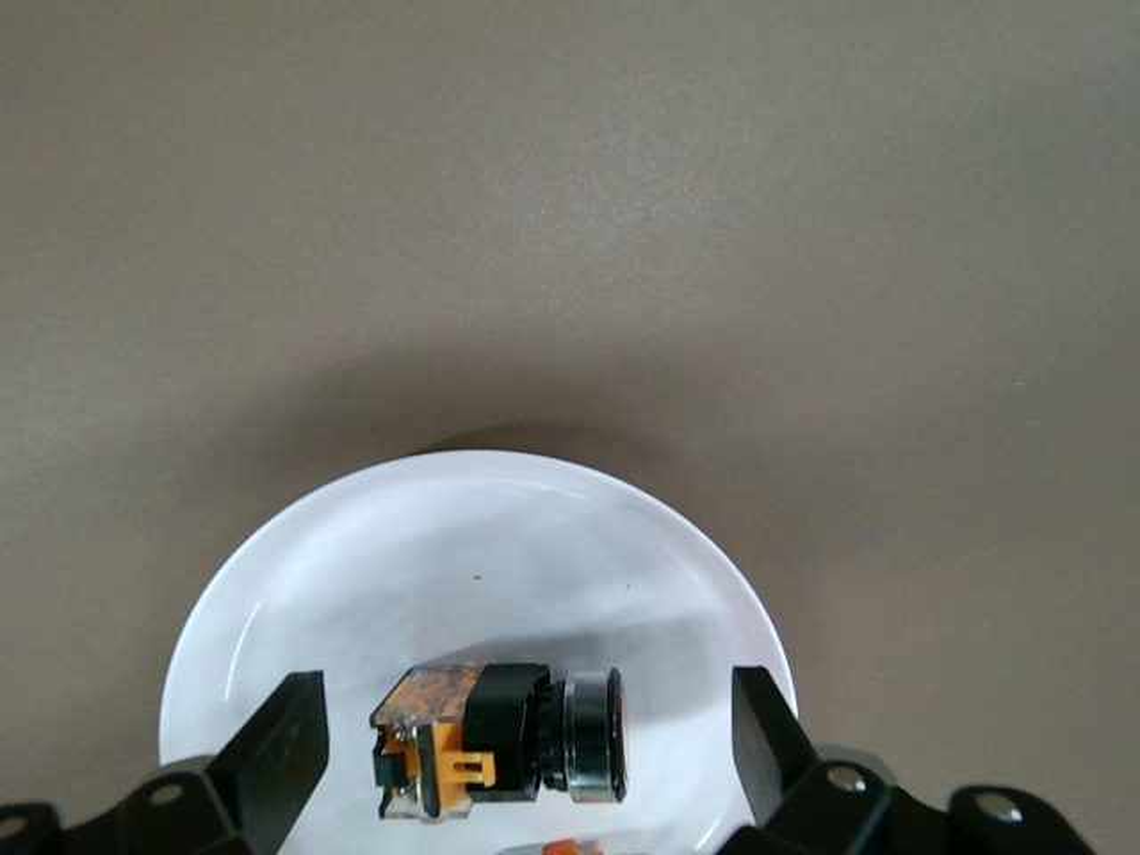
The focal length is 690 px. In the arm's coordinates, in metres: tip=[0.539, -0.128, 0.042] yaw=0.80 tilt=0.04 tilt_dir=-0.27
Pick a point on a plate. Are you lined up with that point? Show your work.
Plate: at (453, 556)
Where the gripper would land: (533, 599)
Offset right in the image ≈ -0.025 m
Offset up in the image ≈ 0.015 m
Image right, in the arm's axes = (cos(yaw), sin(yaw)) = (cos(0.80), sin(0.80)) = (0.697, 0.717)
Image up, in the arm's axes = (-sin(yaw), cos(yaw)) = (-0.717, 0.697)
Move = offset right · image right + offset up · image up = -0.025 · (0.697, 0.717) + 0.015 · (-0.717, 0.697) = (-0.028, -0.007) m
New position = tip + move = (0.539, -0.128) + (-0.028, -0.007) = (0.511, -0.135) m
Distance to move = √((-0.028)² + (-0.007)²) = 0.029 m
Lined up (within 0.02 m)? 0.029 ≥ 0.02, so no
